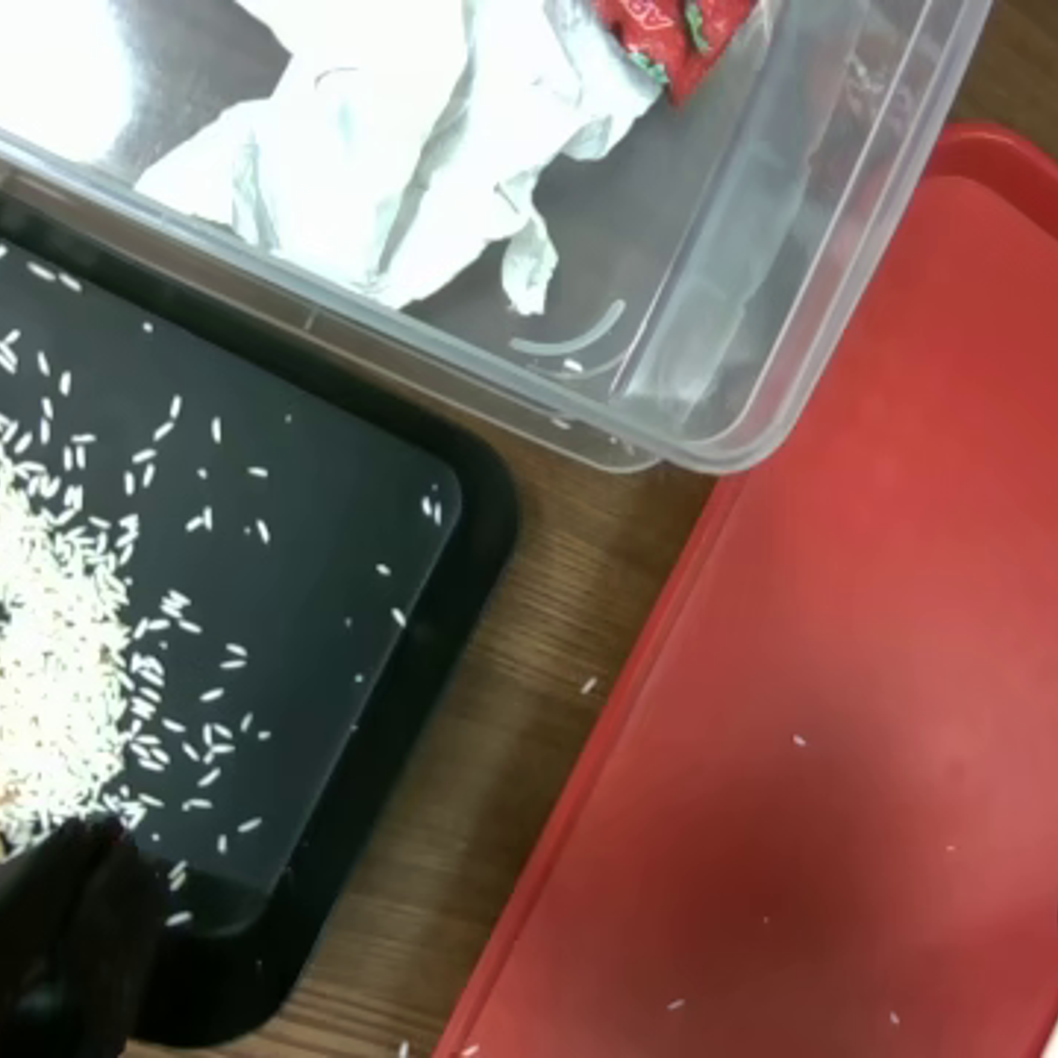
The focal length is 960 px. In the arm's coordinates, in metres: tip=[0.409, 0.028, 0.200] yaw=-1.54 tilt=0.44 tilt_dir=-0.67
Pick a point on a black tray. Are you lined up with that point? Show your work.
Black tray: pixel (389, 495)
Spot straight below the gripper: (408, 559)
Offset right in the image ≈ -0.006 m
Offset up in the image ≈ 0.020 m
Image right, in the arm's axes = (cos(yaw), sin(yaw)) = (cos(-1.54), sin(-1.54)) = (0.031, -1.000)
Image up, in the arm's axes = (-sin(yaw), cos(yaw)) = (1.000, 0.031)
Move = offset right × image right + offset up × image up = -0.006 × (0.031, -1.000) + 0.020 × (1.000, 0.031) = (0.020, 0.007) m
Target = tip + move = (0.409, 0.028) + (0.020, 0.007) = (0.429, 0.035) m
Length of the move = √(0.020² + 0.007²) = 0.021 m
Lined up (within 0.02 m)? 0.021 ≥ 0.02, so no
